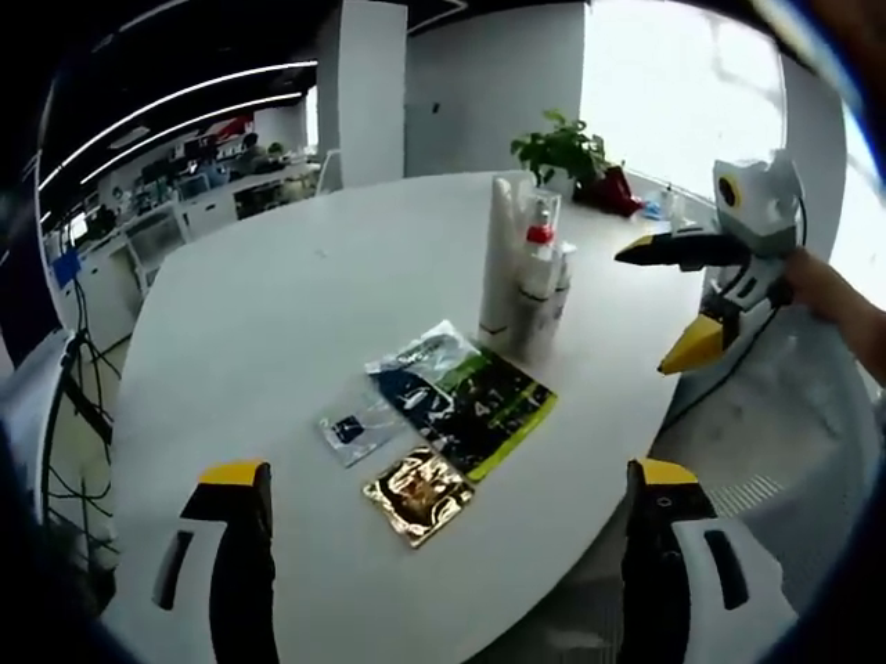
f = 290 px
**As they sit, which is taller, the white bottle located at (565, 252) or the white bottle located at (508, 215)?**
The white bottle located at (508, 215)

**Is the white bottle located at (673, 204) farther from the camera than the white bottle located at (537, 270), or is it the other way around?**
The white bottle located at (673, 204)

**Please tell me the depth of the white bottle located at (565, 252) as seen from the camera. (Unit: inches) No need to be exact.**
About 10 inches

